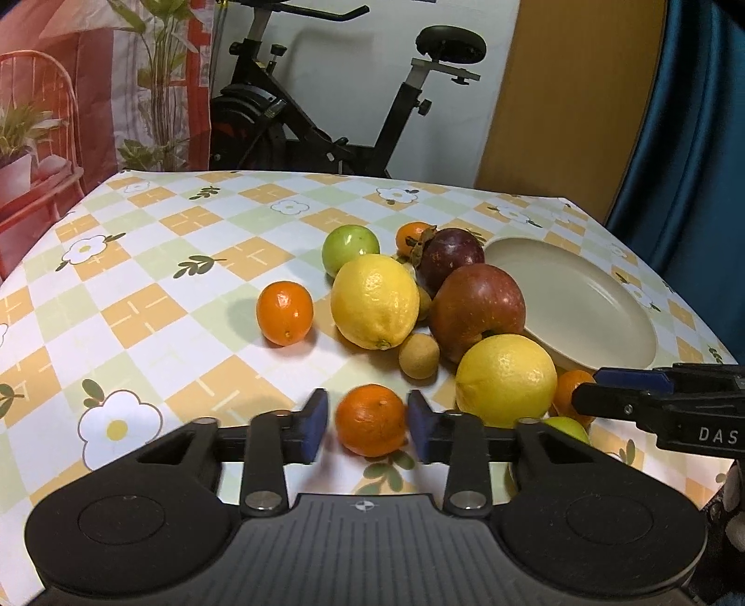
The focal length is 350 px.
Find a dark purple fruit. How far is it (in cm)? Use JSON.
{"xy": [452, 254], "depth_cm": 24.7}
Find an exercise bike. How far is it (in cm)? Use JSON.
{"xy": [293, 116], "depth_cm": 100.3}
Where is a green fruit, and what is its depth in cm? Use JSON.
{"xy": [350, 245], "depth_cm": 25.8}
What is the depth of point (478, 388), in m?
0.167
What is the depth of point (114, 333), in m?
0.202
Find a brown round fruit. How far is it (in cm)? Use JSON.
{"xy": [419, 357], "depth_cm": 20.5}
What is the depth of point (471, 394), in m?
0.169
